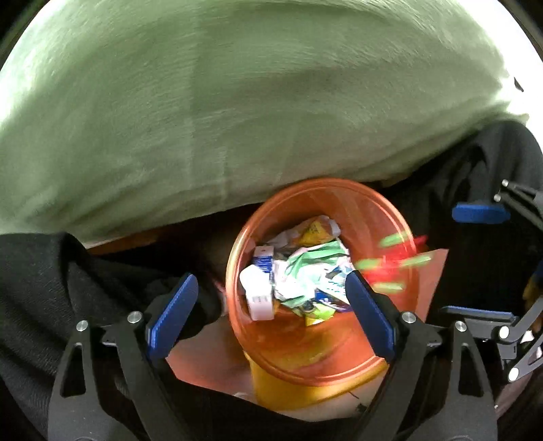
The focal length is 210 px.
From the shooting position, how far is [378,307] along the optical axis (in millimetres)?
79

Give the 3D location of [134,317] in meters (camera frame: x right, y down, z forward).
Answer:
(-0.057, 0.040, 0.068)

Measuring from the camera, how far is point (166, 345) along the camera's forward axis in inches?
2.75

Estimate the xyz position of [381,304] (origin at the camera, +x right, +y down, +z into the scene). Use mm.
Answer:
(50, 37, 81)

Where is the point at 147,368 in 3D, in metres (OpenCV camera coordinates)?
(-0.038, 0.045, 0.045)

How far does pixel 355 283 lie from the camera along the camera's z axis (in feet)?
0.342

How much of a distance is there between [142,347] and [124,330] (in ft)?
0.038

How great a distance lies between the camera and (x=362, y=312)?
0.301 ft

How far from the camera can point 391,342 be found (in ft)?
0.203

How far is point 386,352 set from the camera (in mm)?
62

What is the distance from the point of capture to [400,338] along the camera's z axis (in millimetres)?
62

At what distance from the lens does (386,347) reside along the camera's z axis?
0.207 ft

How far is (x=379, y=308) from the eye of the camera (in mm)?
79
